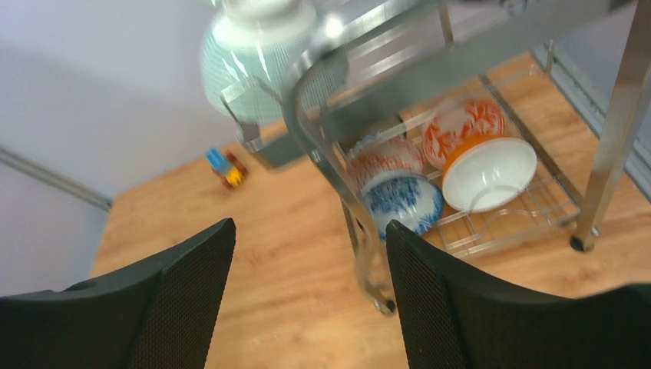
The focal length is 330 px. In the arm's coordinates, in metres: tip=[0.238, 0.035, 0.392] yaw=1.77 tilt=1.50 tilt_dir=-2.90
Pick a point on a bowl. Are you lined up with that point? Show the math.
Bowl: at (489, 171)
Going straight down, the gripper lands at: (450, 350)
Error right in the picture: about 0.104 m
Error up in the picture: about 0.195 m
Picture right, in the arm's axes = (cos(yaw), sin(yaw)) = (cos(1.77), sin(1.77)) = (-0.198, 0.980)
Picture up, in the arm's axes = (-sin(yaw), cos(yaw)) = (-0.980, -0.198)
Move = error right * picture right + error up * picture up = 0.104 * (-0.198, 0.980) + 0.195 * (-0.980, -0.198) = (-0.212, 0.063) m
New position = tip + move = (0.238, 0.035) + (-0.212, 0.063) = (0.026, 0.098) m
Length of the move = sqrt((-0.212)^2 + 0.063^2) = 0.221 m
Lined up (within 0.02 m)? 0.221 >= 0.02, so no
